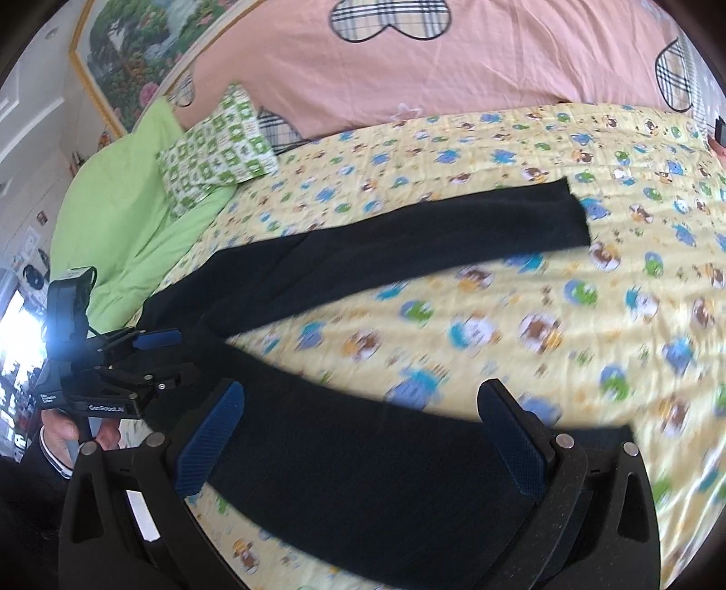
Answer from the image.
[request] Depth estimate for the pants located at column 364, row 489, please. Give it in m. Tell me briefly.
[reply] Around 0.132 m.
[request] Could you estimate how far point column 358, row 326 is from the camera (m)? Tell me briefly.
[reply] It's roughly 0.227 m from the lens.
[request] How much distance separates the camera from the green-and-white patterned pillow located at column 214, row 149 (m)? Tell me briefly.
[reply] Roughly 0.506 m.
